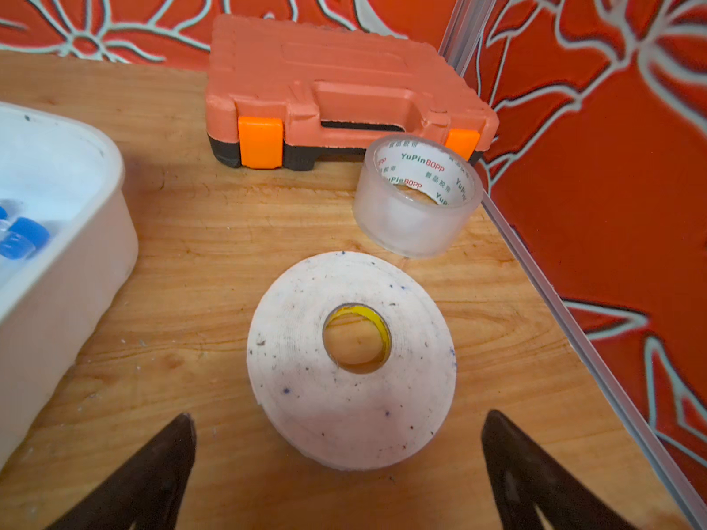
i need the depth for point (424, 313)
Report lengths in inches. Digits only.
8.2
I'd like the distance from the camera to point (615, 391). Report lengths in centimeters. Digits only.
24.7
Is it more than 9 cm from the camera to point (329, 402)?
Yes.
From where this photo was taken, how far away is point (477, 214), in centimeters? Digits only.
29.6
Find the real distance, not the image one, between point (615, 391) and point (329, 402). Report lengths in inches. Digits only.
9.3
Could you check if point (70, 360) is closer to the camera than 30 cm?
Yes.
